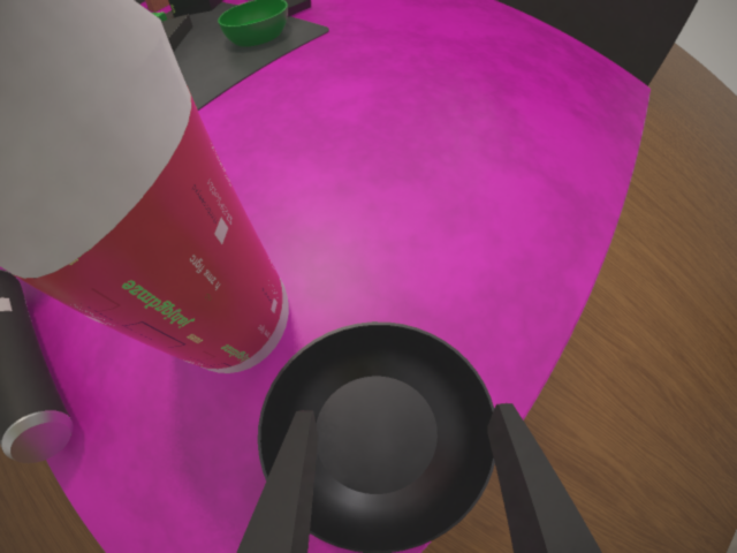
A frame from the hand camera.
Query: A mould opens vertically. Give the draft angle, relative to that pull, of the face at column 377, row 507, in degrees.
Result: 48°
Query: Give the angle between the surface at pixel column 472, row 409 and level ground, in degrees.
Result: 67°
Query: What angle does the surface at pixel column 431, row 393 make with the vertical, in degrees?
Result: 51°
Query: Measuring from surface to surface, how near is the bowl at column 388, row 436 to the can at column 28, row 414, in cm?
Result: 13.1 centimetres
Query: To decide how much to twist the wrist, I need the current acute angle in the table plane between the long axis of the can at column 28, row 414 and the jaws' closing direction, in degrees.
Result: 43°
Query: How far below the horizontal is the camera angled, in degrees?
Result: 66°
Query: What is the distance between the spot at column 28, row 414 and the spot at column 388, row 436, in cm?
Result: 19.4 centimetres
